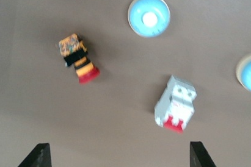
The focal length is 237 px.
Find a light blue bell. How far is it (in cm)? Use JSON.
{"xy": [148, 16], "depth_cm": 33.3}
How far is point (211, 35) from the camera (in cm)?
37.8
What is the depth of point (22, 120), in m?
0.444
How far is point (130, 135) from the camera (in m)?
0.446
